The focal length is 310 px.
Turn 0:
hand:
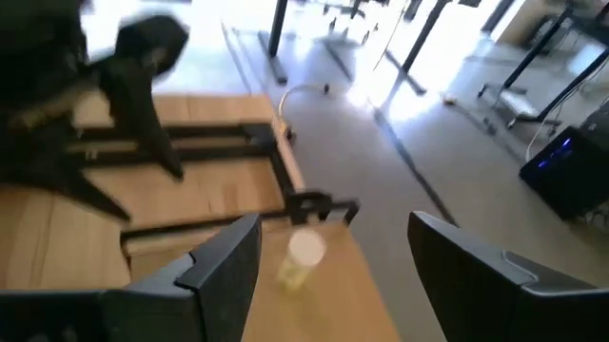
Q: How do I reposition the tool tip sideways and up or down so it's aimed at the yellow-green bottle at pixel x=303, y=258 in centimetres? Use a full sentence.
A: To point right at the yellow-green bottle at pixel x=303, y=258, I need to shift 1.6 centimetres left and 7.7 centimetres down.
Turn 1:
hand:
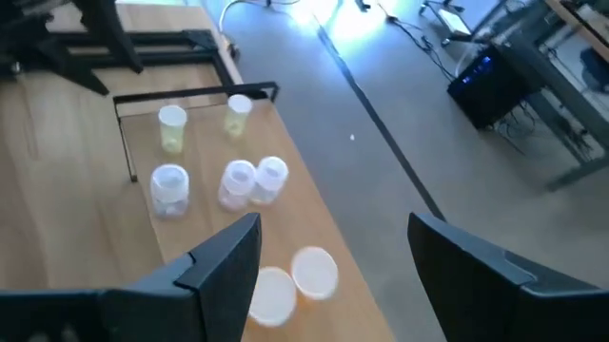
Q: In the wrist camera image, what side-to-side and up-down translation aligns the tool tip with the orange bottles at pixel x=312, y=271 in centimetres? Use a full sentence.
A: You point straight at the orange bottles at pixel x=312, y=271 after moving 0.9 centimetres left and 12.8 centimetres down.
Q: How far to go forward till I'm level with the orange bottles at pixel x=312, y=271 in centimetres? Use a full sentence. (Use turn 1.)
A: The remaining forward travel before the fingers are even with the orange bottles at pixel x=312, y=271 is 13.4 centimetres.
